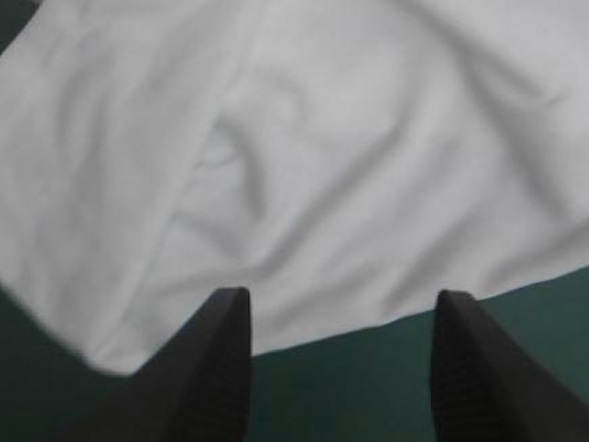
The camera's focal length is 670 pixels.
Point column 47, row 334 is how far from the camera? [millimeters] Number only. 290
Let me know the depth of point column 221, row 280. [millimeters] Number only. 277
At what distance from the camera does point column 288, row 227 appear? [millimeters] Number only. 273
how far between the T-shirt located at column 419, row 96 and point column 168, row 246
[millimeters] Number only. 118
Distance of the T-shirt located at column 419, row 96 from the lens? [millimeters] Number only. 265
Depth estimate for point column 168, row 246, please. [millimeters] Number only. 277
